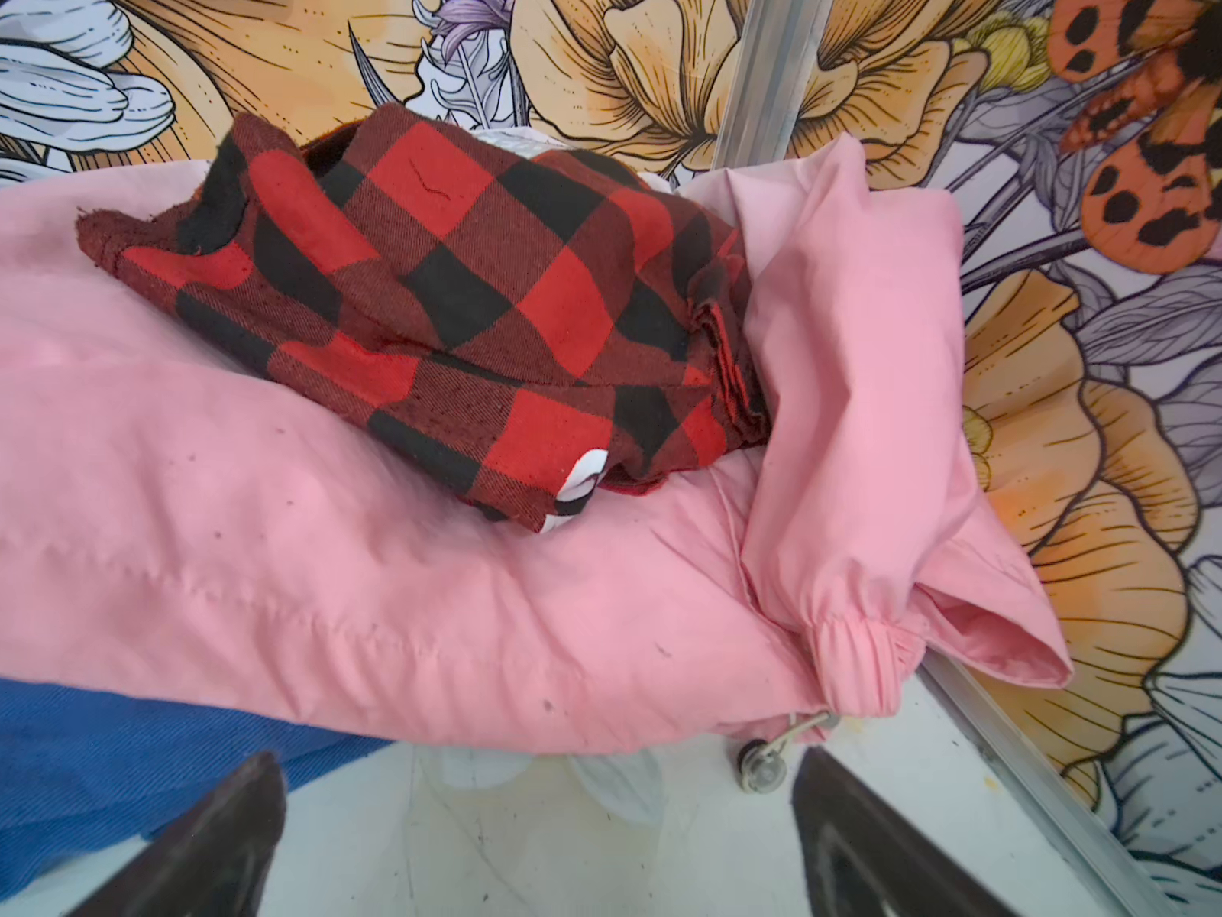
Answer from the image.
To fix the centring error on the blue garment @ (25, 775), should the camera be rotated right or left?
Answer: left
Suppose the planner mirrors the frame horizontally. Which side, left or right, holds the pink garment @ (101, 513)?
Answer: right
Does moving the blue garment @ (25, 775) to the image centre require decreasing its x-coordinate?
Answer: no
